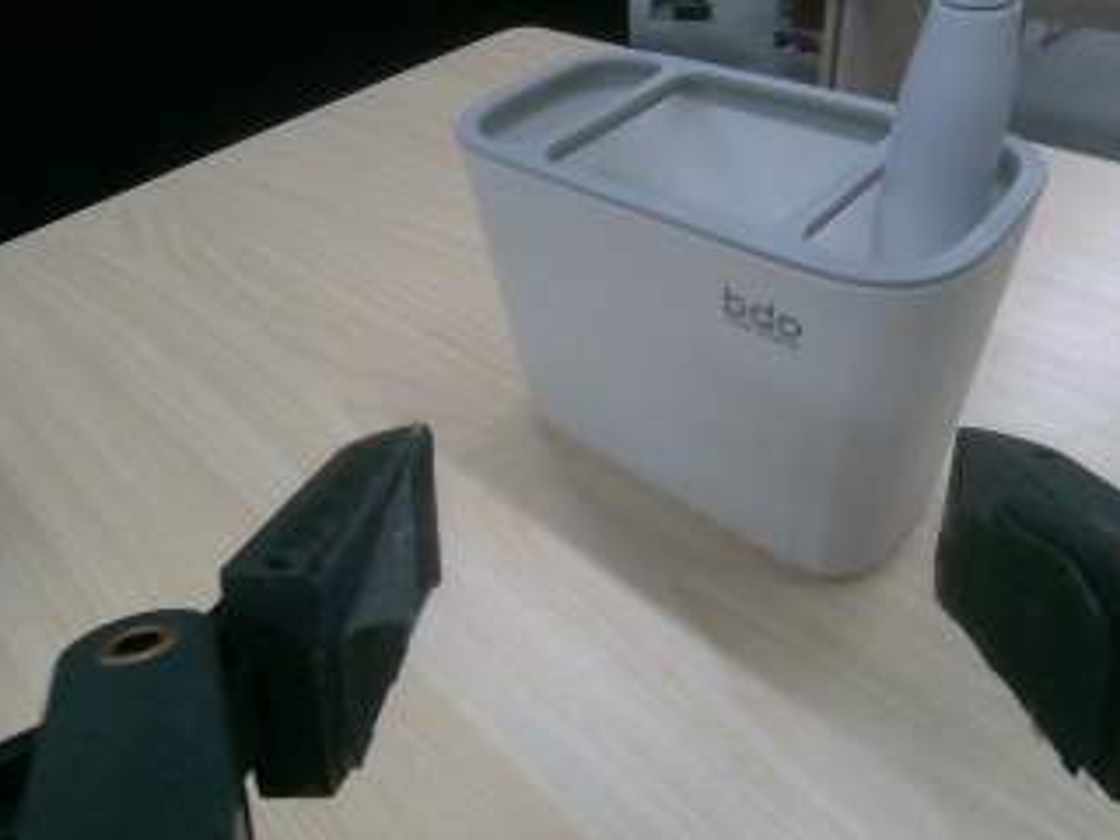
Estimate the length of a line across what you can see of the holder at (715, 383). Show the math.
Real size ≈ 12.4 cm
Opposite edges: (637, 472), (775, 82)
Apparent size = √((775 - 637)² + (472 - 82)²) = 414 px
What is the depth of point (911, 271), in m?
0.146
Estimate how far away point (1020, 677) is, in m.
0.082
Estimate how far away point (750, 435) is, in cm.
20.0
